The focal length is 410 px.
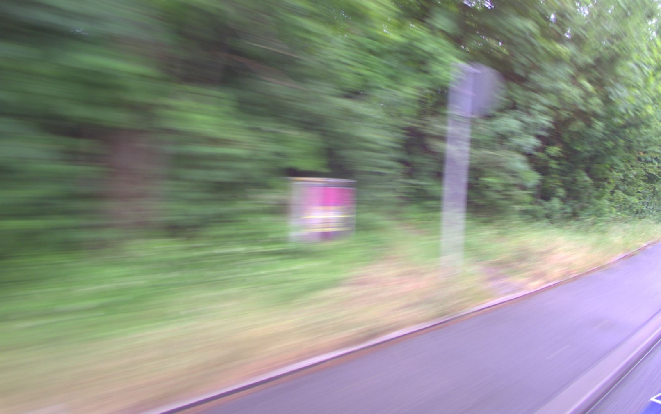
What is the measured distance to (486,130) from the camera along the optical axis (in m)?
8.70

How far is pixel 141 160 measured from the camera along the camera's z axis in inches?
157

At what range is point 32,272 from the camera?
3832 mm

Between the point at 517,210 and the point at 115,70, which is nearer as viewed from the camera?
the point at 115,70

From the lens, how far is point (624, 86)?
391 inches

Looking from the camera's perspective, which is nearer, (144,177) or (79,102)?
(79,102)

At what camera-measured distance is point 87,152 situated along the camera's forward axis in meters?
4.01

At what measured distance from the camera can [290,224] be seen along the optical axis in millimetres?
4798

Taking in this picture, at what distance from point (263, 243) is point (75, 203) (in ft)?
6.01

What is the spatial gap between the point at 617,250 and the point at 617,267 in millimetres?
1066

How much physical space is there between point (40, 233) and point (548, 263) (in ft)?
22.8

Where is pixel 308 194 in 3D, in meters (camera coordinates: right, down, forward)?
(-0.30, -0.16, 5.48)

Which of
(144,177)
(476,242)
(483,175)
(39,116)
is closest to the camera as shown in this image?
(39,116)

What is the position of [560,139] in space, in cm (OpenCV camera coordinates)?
(584, -165, 1020)

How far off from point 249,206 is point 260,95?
1.33 m

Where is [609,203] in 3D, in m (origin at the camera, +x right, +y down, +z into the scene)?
(10.49, -0.14, 15.13)

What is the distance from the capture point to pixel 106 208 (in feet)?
12.2

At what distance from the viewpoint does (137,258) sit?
400cm

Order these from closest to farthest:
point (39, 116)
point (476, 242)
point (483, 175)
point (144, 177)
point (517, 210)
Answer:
1. point (39, 116)
2. point (144, 177)
3. point (476, 242)
4. point (483, 175)
5. point (517, 210)

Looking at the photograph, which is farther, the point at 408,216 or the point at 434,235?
the point at 408,216

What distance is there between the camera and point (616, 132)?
11.7 meters

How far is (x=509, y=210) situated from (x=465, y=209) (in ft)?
3.23

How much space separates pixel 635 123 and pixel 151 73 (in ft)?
41.9
